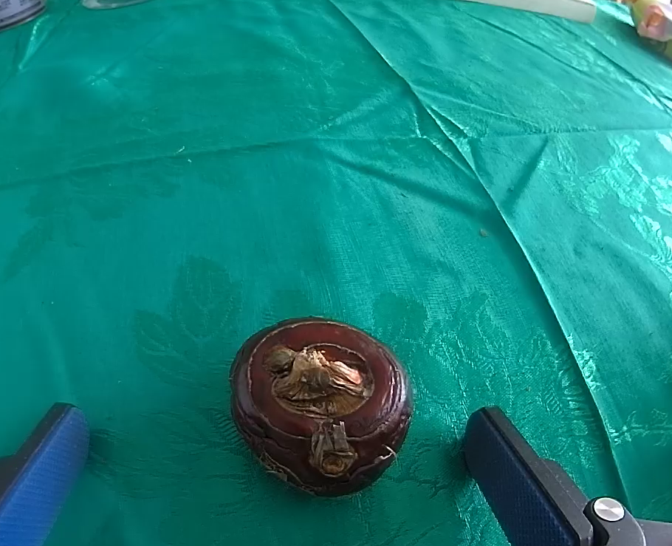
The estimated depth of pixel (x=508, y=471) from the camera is 8.9 centimetres.
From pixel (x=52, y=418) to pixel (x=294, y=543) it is 6.5 centimetres.
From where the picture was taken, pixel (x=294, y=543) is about 9.4 centimetres away.
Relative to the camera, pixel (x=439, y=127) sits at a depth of 20.1 centimetres.
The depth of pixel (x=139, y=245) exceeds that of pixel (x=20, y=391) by 3.7 centimetres.
